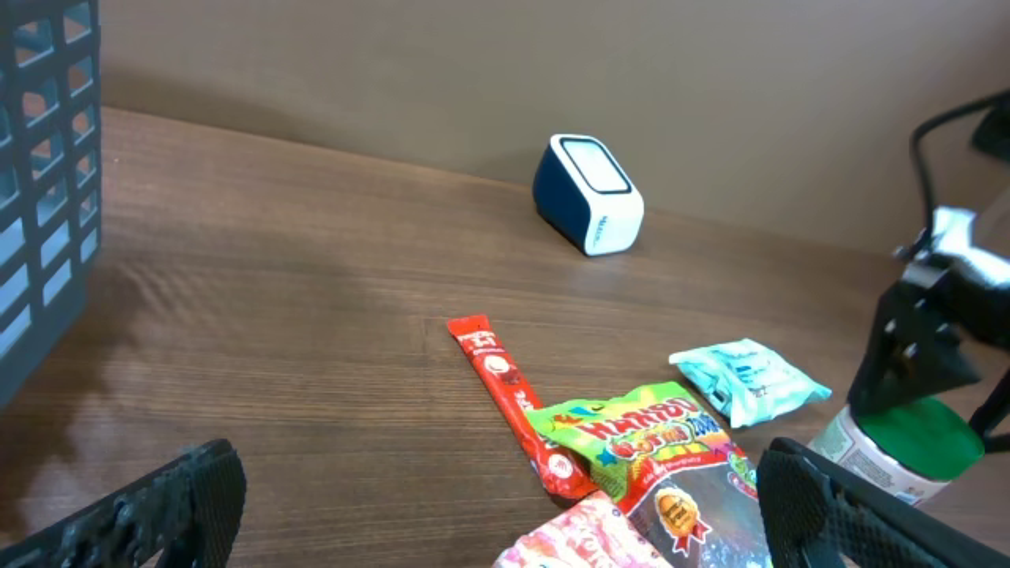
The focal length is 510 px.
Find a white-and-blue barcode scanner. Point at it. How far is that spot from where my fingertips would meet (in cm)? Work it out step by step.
Where the fingertips would meet: pixel (501, 466), depth ≈ 9.5 cm
White-and-blue barcode scanner: pixel (587, 198), depth ≈ 51.9 cm
Forward = object depth − fingertip depth = 51.9 − 9.5 = 42.4 cm
Right of the fingertips ≈ 8.3 cm
Down from the fingertips ≈ -12.2 cm
Total distance = √(forward² + right² + down²) = √(42.4² + 8.3² + (-12.2)²) = 44.9 cm
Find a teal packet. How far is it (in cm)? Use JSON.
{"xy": [748, 381], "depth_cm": 39.5}
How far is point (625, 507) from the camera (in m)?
0.270
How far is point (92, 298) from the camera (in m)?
0.309
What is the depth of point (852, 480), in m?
0.074
